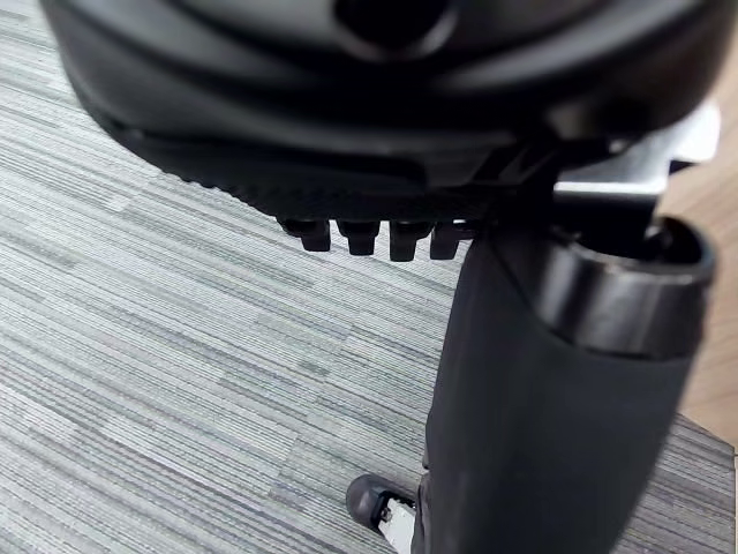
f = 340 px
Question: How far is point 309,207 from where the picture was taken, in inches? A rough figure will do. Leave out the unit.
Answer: 3

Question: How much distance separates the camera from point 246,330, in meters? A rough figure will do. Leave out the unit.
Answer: 0.54

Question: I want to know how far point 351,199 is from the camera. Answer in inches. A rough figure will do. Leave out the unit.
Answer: 3

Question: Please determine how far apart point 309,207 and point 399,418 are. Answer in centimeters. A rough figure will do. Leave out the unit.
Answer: 47

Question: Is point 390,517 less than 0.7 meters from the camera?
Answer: Yes.

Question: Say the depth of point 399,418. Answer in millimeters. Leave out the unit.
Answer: 498

